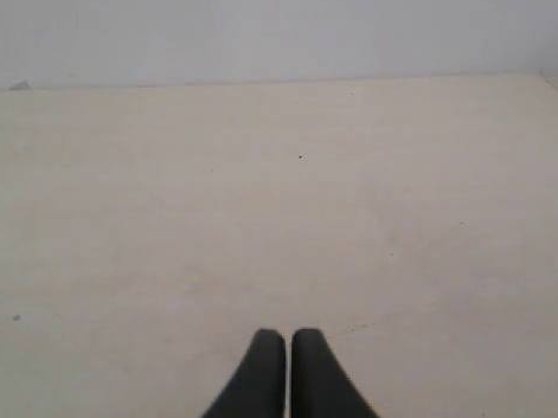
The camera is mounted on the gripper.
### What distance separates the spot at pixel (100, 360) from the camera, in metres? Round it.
Somewhere near 0.34 m.

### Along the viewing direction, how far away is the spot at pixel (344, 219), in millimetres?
That's 443 mm.

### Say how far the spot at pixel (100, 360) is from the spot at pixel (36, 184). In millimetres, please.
Close to 218 mm.

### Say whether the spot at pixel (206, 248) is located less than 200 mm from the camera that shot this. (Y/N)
N

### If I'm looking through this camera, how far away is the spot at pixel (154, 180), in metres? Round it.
Roughly 0.50 m.

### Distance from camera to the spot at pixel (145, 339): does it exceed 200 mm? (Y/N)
Y

